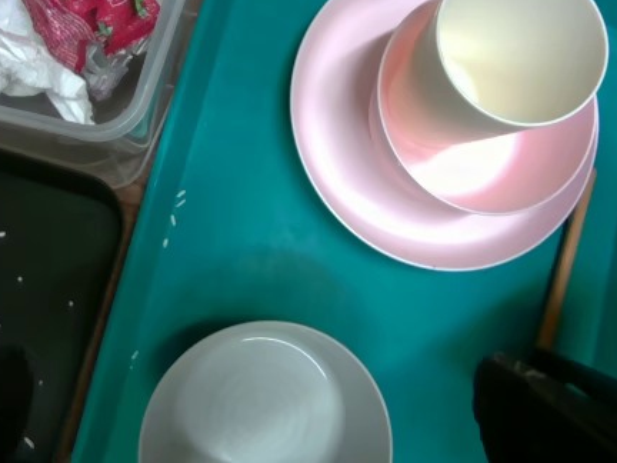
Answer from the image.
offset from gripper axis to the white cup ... right 126 mm / up 42 mm
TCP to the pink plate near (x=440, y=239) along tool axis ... 166 mm
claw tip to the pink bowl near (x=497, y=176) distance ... 241 mm
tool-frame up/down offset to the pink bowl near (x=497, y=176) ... down 35 mm
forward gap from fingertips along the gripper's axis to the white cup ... 166 mm
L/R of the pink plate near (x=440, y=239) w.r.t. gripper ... right
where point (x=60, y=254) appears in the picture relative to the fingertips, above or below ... above
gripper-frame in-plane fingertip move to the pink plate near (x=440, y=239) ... right 109 mm / down 65 mm
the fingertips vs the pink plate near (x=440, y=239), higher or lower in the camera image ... lower
